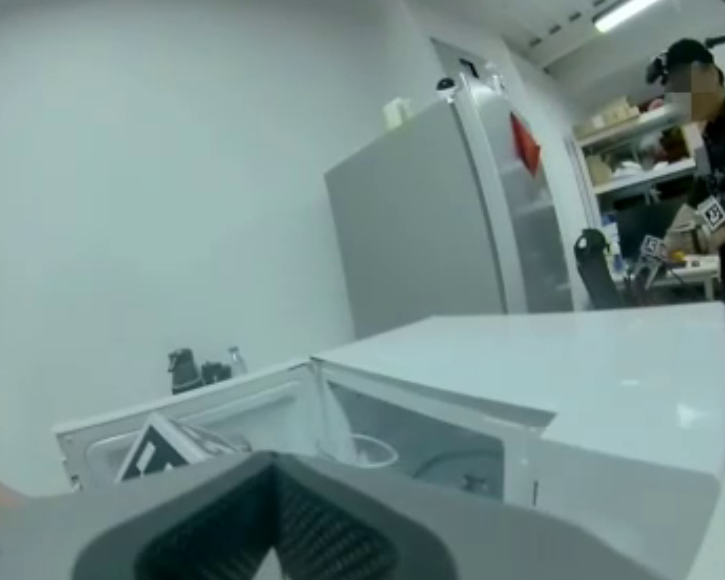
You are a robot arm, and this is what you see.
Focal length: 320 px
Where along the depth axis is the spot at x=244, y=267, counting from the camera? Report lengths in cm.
93.9 cm or so.

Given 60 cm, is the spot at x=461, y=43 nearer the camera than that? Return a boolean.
false

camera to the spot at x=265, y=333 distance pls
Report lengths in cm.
It's about 95.8 cm away.

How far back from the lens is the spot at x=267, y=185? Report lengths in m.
It's 1.010 m away.

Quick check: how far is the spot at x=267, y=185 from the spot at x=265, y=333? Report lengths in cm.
Around 49.7 cm, point to point.

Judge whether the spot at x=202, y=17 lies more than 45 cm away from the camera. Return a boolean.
true

